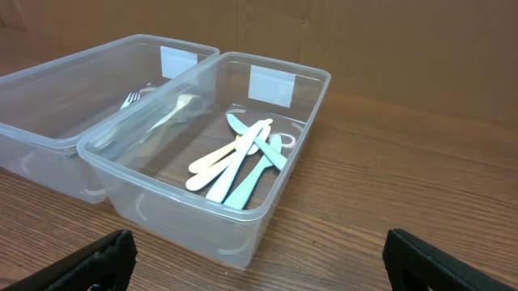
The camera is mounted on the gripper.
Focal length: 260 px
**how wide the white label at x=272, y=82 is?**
8.0 centimeters

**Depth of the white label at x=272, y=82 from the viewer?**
45.9 centimeters

